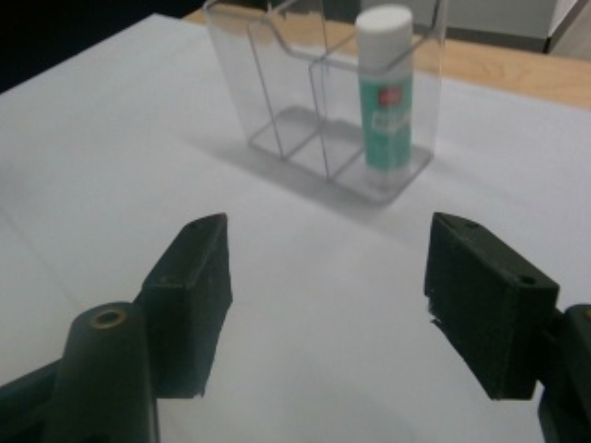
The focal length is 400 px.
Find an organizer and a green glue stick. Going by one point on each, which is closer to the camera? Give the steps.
Organizer: pixel (294, 72), depth ~ 21.4 cm
Green glue stick: pixel (385, 23), depth ~ 18.6 cm
Compare the depths: 18.6 < 21.4
Closer: green glue stick
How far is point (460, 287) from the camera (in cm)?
8.6
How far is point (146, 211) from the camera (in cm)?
27.6
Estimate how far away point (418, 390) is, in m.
0.17
